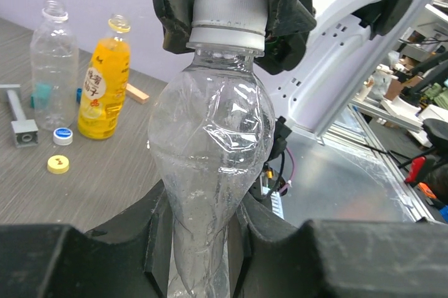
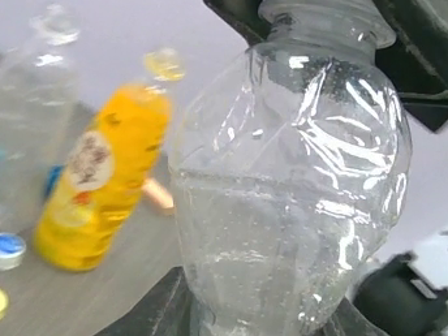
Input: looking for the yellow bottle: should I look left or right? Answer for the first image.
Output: Left.
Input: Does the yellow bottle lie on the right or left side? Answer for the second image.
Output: Left.
